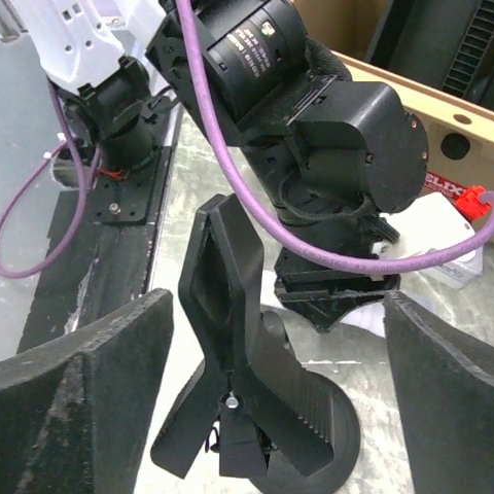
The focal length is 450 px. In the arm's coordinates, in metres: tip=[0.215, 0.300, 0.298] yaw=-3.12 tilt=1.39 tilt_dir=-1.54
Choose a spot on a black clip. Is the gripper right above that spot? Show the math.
Black clip: at (245, 350)
Spot straight below the gripper: (275, 300)
Gap right in the picture: about -0.005 m
Gap up in the picture: about -0.025 m
Picture right, in the arm's axes = (cos(yaw), sin(yaw)) = (cos(-3.12), sin(-3.12)) = (-1.000, -0.022)
Picture up, in the arm's axes = (-sin(yaw), cos(yaw)) = (0.022, -1.000)
Move = gap right * picture right + gap up * picture up = -0.005 * (-1.000, -0.022) + (-0.025) * (0.022, -1.000) = (0.004, 0.025) m
New position = tip + move = (0.215, 0.300) + (0.004, 0.025) = (0.219, 0.325) m
Distance to move = sqrt(0.004^2 + 0.025^2) = 0.025 m
Lined up (within 0.02 m)? 0.025 >= 0.02, so no
